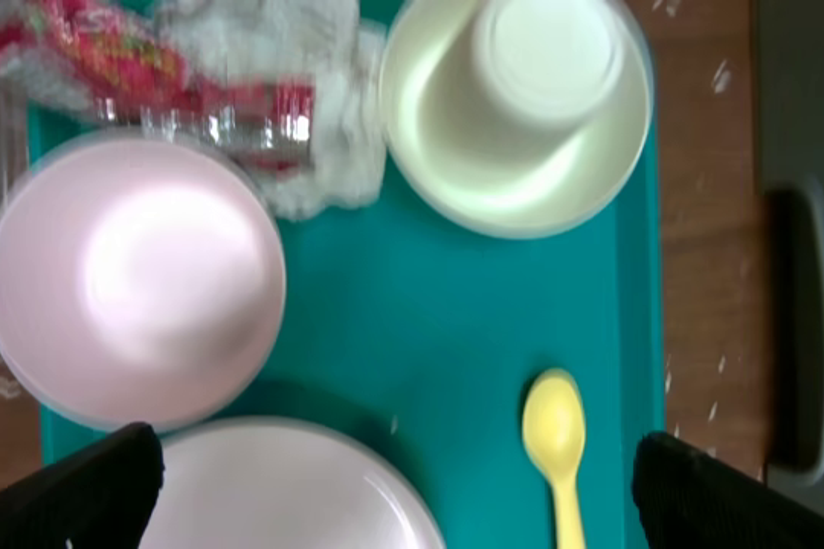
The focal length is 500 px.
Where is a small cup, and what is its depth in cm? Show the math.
Position in the image: (543, 61)
Edge pixels: (475, 65), (621, 65)
Size in the image = 621 - 475 = 146 px
Physical size: about 5.3 cm
Depth = focal length * physical size / size in the image = 500 * 5.3 / 146 = 18.2 cm
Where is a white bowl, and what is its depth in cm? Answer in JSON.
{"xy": [437, 166], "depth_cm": 20.6}
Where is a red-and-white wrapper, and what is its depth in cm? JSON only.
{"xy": [109, 69], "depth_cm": 20.8}
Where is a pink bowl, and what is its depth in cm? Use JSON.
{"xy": [136, 275], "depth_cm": 23.7}
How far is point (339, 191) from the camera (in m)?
0.209
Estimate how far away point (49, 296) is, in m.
0.212
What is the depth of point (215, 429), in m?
0.234
